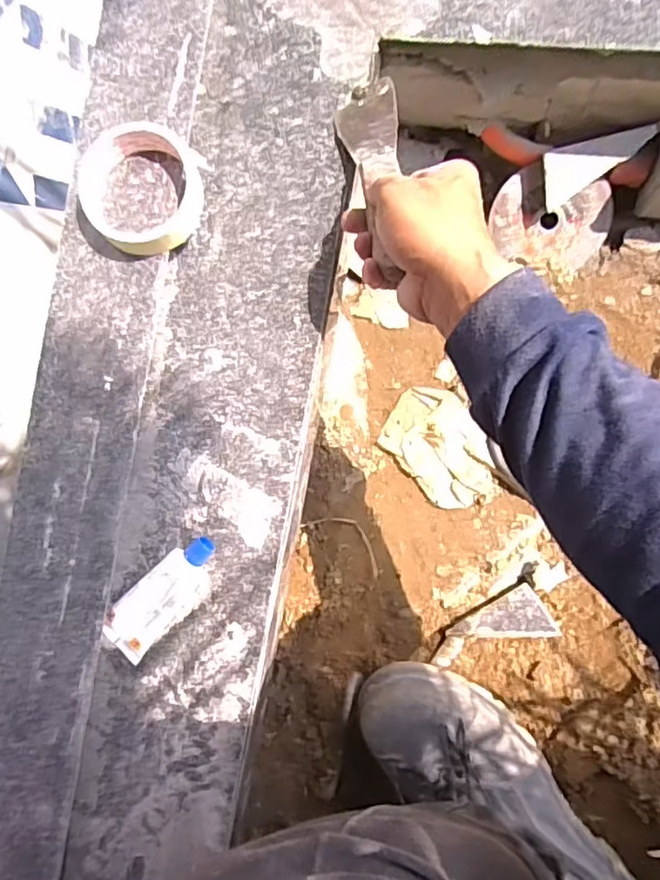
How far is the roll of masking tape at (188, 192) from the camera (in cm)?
42.6
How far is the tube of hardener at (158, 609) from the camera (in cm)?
43.3
